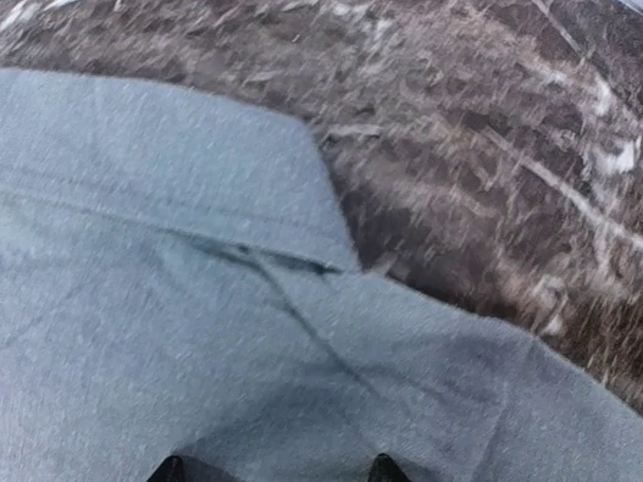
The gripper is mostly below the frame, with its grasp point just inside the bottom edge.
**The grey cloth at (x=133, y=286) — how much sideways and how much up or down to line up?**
3.7 cm to the left, 3.8 cm up

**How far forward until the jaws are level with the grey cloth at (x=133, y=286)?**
2.8 cm

